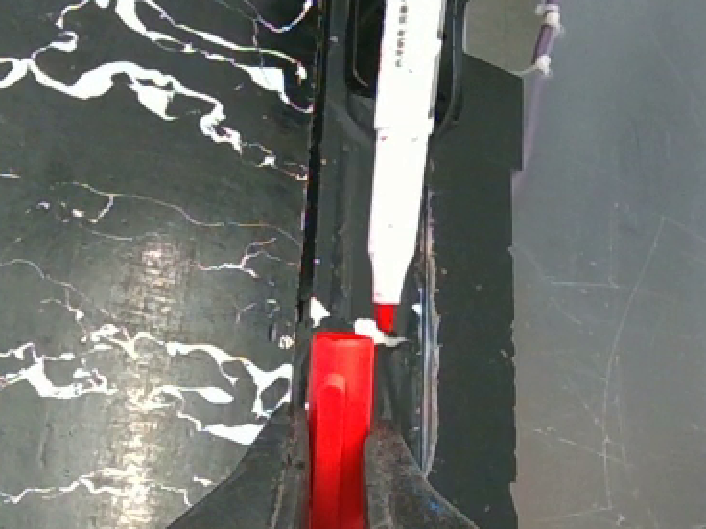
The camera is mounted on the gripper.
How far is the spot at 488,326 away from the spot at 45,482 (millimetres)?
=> 233 mm
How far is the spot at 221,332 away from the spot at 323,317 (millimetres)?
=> 52 mm
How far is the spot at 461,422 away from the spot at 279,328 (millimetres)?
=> 105 mm
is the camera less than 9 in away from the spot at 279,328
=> No.
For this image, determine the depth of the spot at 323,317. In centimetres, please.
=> Roughly 39.3 cm from the viewpoint.
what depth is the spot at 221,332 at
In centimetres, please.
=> Roughly 36.6 cm from the viewpoint.
